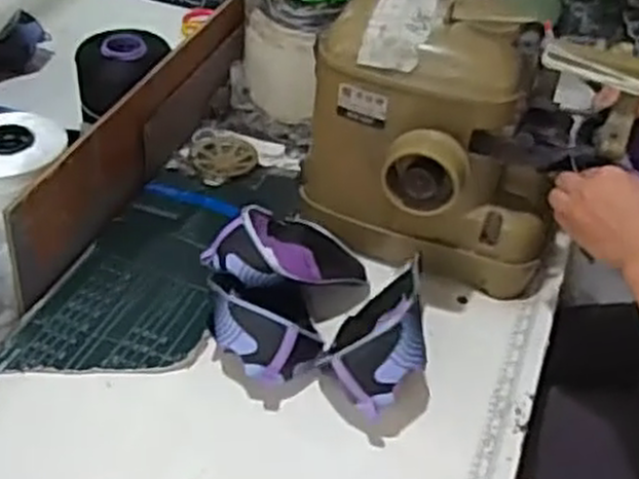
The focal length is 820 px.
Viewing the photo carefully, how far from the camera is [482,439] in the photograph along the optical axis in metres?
0.824

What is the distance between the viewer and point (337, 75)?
88.5 cm

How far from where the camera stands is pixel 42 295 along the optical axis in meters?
0.894

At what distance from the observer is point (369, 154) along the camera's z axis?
91.3cm

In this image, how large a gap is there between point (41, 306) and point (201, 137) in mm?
373

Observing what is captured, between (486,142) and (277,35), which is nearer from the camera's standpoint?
(486,142)

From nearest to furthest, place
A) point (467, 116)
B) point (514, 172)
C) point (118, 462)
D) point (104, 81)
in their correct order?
point (118, 462), point (467, 116), point (514, 172), point (104, 81)

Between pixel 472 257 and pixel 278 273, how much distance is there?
0.246 metres

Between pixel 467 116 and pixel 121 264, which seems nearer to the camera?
pixel 467 116

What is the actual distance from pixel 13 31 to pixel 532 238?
0.830m

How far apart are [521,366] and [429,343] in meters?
0.098

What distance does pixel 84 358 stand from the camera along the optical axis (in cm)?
84.3

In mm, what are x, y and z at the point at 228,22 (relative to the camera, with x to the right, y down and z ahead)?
(-132, -316, 1173)

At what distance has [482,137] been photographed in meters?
0.883

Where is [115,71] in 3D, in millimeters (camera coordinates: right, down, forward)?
(-273, -225, 1068)

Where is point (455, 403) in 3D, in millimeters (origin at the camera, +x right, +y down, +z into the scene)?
(138, 168, 857)

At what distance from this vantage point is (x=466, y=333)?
940 millimetres

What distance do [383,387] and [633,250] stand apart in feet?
0.868

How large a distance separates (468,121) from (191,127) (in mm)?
454

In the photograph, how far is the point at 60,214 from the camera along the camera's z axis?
0.885 meters

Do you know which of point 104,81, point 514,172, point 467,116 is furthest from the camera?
point 104,81

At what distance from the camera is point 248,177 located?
1.095 metres

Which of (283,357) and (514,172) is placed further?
(514,172)
